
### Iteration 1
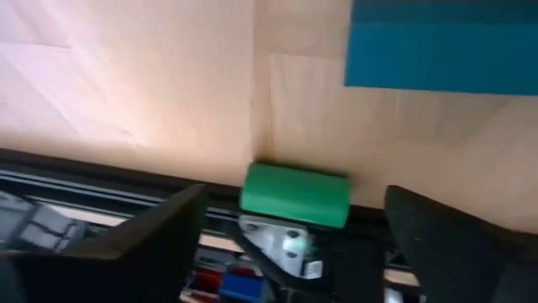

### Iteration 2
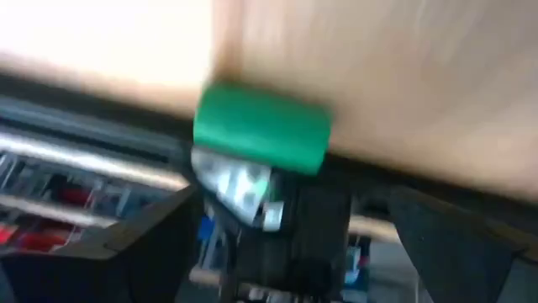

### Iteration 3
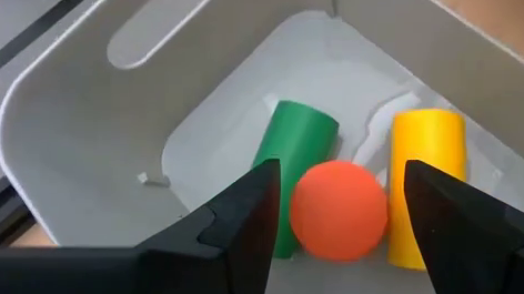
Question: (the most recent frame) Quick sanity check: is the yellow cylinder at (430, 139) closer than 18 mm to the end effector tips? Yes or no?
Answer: no


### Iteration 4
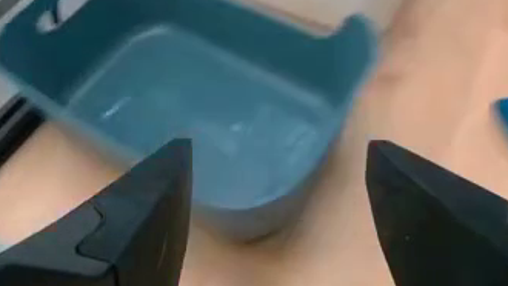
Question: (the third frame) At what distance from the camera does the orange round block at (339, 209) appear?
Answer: 104 mm

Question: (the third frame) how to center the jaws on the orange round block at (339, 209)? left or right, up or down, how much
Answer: left by 1 mm; down by 5 mm

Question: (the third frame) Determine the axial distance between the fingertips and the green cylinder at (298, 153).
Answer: 33 mm

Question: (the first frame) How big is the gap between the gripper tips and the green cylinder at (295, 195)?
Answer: 48 mm

